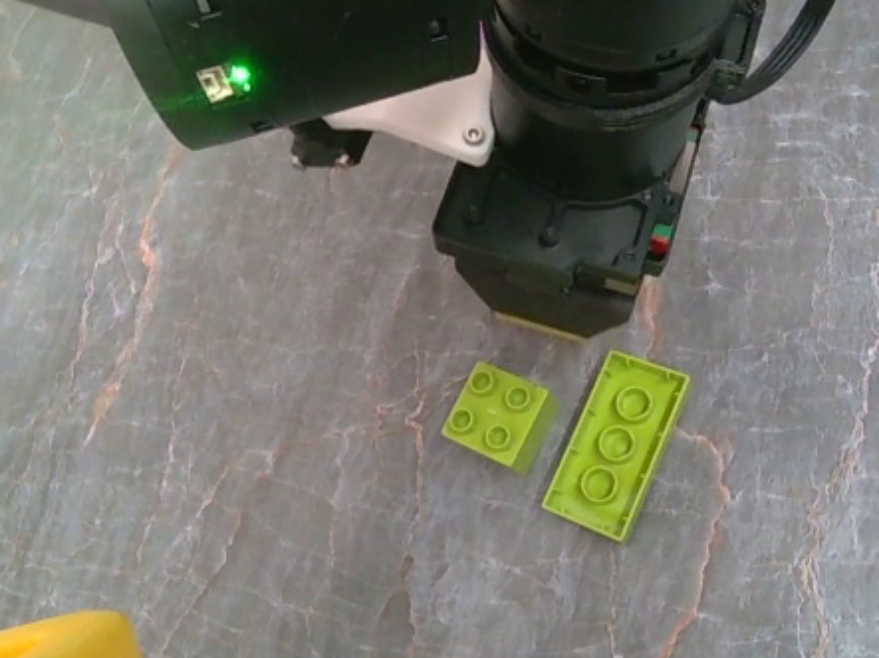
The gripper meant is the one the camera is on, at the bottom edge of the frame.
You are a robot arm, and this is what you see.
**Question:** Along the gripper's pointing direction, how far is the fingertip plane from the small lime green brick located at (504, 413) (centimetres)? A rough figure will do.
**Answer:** Still 18 cm.

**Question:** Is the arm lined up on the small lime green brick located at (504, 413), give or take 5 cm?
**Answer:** no

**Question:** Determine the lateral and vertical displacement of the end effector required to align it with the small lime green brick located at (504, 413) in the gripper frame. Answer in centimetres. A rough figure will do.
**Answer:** It's 1 cm left and 7 cm down.

